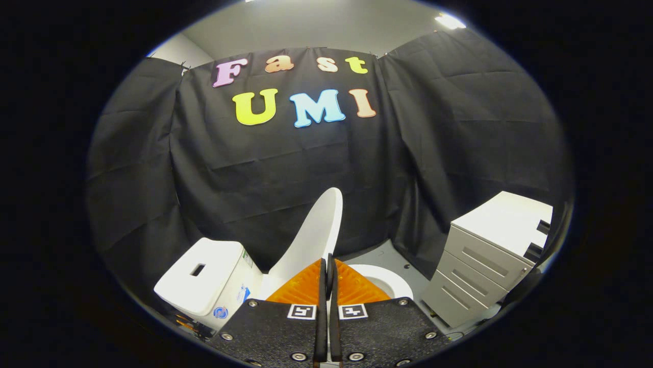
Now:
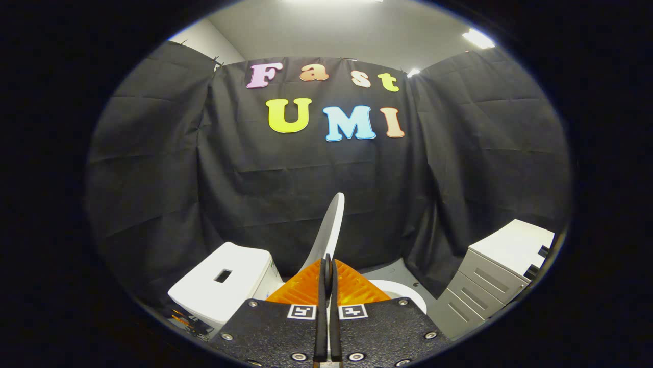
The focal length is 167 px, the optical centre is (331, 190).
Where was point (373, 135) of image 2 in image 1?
[343, 116]
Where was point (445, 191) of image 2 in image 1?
[423, 167]
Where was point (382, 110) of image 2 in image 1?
[351, 92]
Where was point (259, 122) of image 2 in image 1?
[227, 118]
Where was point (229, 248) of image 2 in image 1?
[204, 243]
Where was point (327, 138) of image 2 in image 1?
[296, 124]
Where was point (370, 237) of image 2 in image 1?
[353, 221]
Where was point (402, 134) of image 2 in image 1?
[373, 113]
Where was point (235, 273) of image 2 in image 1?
[209, 266]
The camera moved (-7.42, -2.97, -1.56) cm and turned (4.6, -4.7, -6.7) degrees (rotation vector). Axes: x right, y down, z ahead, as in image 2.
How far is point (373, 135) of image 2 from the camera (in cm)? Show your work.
Same point in image 1: (343, 116)
Lens distortion: too large to triangulate
Estimated depth ≈ 119.0 cm
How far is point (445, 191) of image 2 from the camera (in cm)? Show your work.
Same point in image 1: (423, 167)
Lens distortion: too large to triangulate
Estimated depth ≈ 102.4 cm
